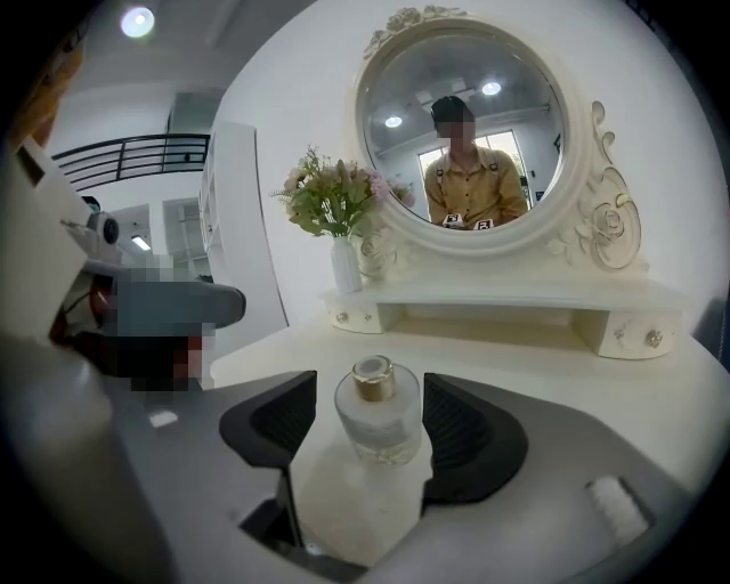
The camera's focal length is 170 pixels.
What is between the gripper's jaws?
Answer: A small glass bottle
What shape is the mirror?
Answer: Round
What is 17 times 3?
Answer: 51
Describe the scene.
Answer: A gripper's two dark-tipped jaws are on either side of a small glass bottle on a cream dressing table. Behind it are a vase of flowers and an ornate mirror reflecting a person in a cap and a tan shirt. The room has white walls, and a black railing is visible at the upper left.
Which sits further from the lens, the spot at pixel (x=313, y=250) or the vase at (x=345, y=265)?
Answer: the spot at pixel (x=313, y=250)
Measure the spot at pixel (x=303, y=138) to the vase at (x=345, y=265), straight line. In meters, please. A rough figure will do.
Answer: 0.52 m
